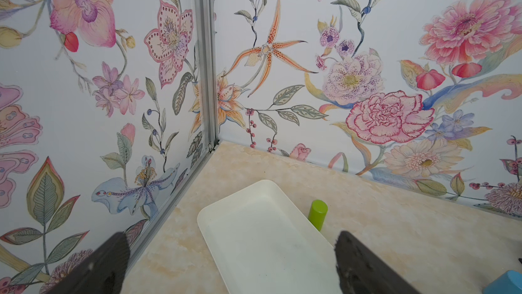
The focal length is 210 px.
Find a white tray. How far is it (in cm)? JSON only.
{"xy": [272, 254], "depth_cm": 39.1}
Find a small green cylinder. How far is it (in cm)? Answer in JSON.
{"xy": [318, 209], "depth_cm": 40.3}
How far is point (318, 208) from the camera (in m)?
0.405
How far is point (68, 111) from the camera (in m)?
0.282
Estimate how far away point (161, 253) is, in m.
0.390
